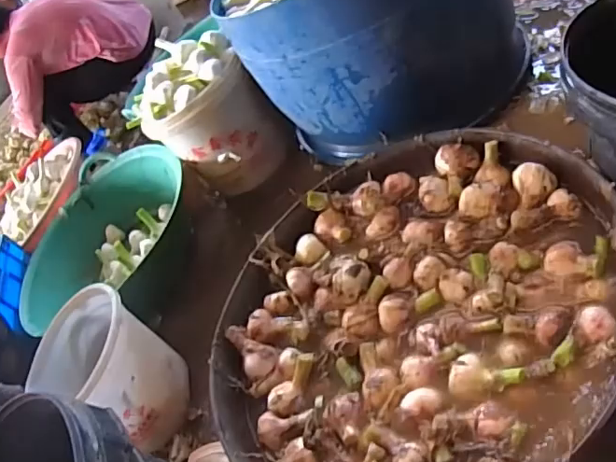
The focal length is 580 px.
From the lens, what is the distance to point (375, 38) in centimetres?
96.1

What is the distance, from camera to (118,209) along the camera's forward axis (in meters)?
1.65

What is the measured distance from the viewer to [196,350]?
1.30 metres

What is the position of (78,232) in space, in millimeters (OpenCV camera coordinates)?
(-696, -28, 1650)

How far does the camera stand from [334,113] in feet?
3.69

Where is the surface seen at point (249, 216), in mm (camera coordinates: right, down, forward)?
(-159, -42, 1556)

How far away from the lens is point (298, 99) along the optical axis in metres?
1.13

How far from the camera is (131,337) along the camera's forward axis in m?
1.01

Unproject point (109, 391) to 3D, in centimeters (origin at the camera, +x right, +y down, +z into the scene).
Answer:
(-36.2, 25.5, 95.4)

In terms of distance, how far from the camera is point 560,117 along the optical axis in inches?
41.16

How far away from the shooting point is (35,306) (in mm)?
1499

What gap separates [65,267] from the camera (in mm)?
1614
